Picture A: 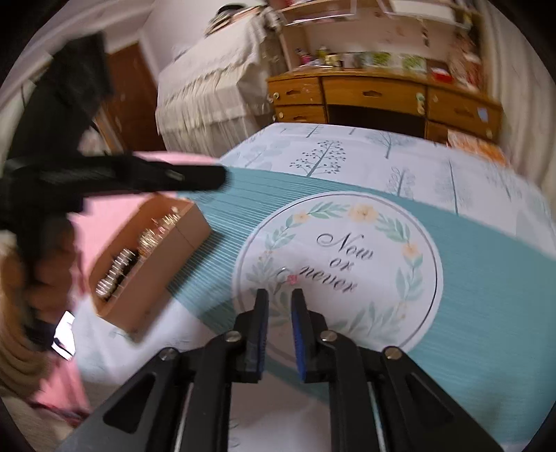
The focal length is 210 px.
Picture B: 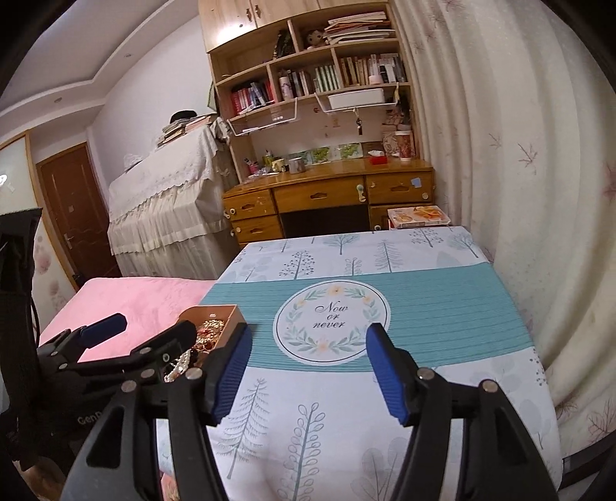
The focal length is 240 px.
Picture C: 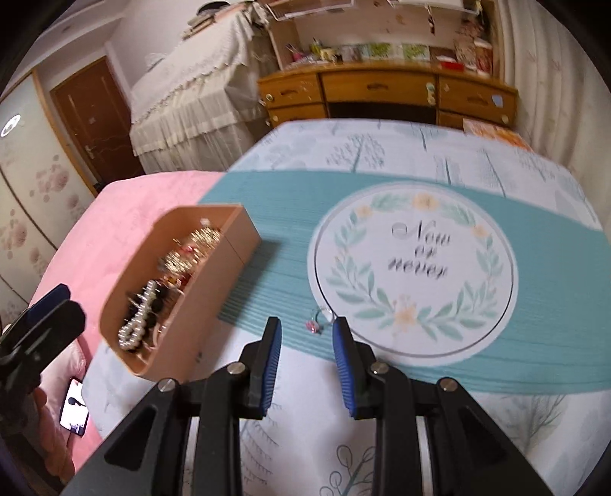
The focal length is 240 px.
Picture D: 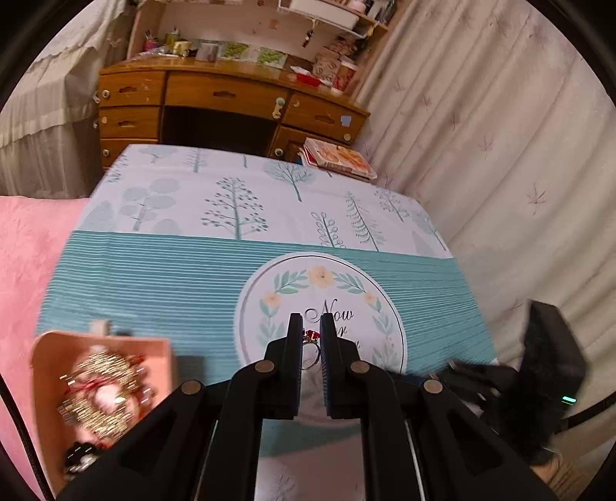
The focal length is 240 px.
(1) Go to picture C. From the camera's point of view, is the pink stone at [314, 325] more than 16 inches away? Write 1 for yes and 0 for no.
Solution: 0
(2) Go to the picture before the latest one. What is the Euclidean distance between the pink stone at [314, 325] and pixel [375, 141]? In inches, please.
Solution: 12.0
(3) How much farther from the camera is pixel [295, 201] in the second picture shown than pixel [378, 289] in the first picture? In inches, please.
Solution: 41.9
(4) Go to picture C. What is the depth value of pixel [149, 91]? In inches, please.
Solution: 46.1
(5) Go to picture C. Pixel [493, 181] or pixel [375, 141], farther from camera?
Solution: pixel [375, 141]
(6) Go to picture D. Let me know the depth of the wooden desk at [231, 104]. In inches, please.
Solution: 28.7
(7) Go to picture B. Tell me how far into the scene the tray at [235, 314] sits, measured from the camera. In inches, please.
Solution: 15.4
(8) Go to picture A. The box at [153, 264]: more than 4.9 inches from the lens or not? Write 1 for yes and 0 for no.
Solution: 1
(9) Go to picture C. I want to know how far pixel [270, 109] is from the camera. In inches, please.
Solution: 39.4
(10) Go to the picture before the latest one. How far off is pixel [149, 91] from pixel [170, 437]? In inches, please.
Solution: 86.7
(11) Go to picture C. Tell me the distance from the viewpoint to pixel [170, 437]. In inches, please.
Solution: 1.8
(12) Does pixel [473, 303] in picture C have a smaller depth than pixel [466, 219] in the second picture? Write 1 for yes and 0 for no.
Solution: 1
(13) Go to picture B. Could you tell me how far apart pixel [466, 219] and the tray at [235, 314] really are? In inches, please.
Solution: 32.8
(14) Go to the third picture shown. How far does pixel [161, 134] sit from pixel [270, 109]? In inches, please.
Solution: 38.1
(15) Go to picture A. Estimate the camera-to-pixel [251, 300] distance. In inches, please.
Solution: 7.3
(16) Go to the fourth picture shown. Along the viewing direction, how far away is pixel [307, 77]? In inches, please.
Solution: 32.8
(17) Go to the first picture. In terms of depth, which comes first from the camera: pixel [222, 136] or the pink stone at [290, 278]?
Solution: pink stone at [290, 278]
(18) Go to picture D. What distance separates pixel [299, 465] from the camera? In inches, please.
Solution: 5.7
